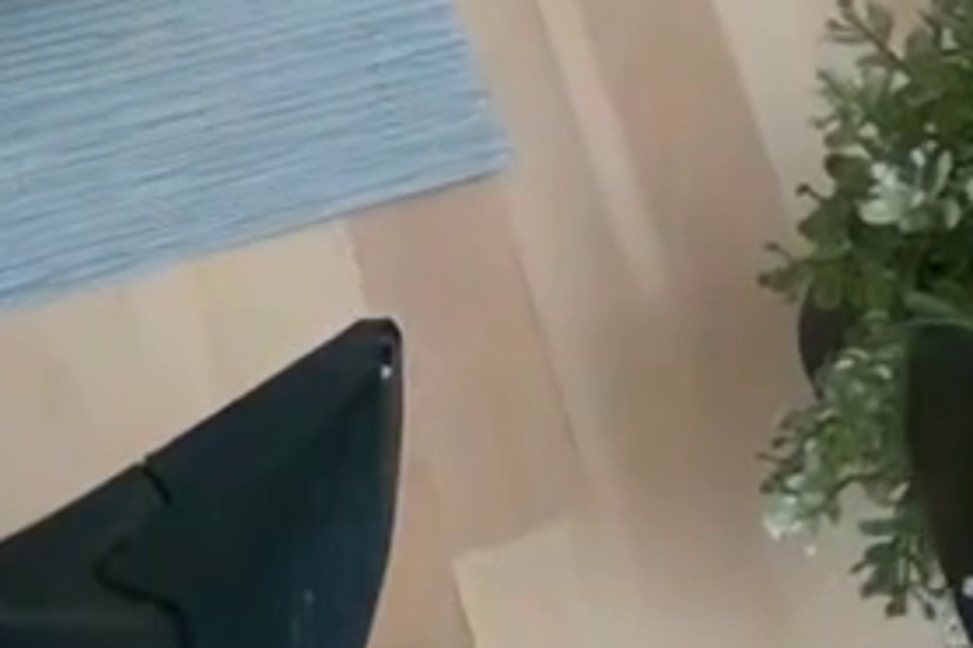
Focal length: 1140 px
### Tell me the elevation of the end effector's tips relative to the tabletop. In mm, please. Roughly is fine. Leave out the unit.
235

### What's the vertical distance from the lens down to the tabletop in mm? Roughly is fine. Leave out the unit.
340

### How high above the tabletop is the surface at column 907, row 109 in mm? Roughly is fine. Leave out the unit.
139

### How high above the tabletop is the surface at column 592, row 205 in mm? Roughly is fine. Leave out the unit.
0

